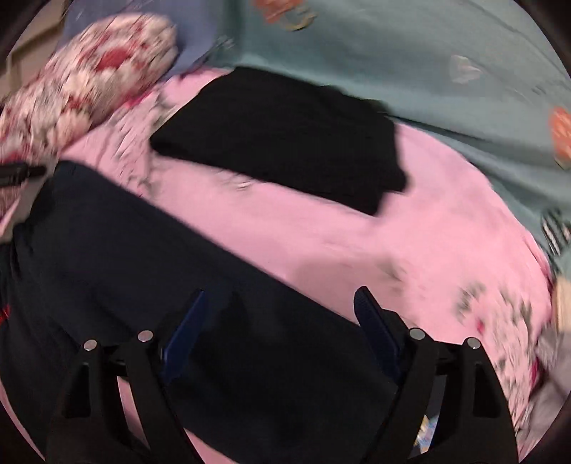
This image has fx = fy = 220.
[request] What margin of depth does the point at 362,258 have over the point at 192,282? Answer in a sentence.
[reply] Relative to the camera, the point at 362,258 is deeper than the point at 192,282 by 0.026 m.
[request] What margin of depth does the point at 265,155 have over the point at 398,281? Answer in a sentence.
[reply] Relative to the camera, the point at 265,155 is deeper than the point at 398,281 by 0.032 m.
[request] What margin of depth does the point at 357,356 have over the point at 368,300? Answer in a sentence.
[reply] Relative to the camera, the point at 357,356 is deeper than the point at 368,300 by 0.037 m.
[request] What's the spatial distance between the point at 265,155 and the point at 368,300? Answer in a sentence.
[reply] The distance from the point at 265,155 to the point at 368,300 is 0.161 m.
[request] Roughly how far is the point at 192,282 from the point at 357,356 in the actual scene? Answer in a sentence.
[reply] The real-world distance between the point at 192,282 and the point at 357,356 is approximately 0.131 m.
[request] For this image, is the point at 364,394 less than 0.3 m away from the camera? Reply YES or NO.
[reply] YES.
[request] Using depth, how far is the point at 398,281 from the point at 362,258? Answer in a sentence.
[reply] From the point at 398,281 to the point at 362,258 it is 0.040 m.
